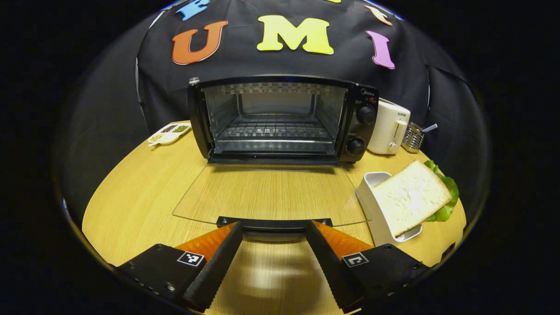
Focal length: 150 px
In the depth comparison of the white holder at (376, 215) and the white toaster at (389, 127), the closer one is the white holder.
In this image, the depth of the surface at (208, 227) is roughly 17 centimeters.
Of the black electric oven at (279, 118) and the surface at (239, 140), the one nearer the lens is the surface at (239, 140).
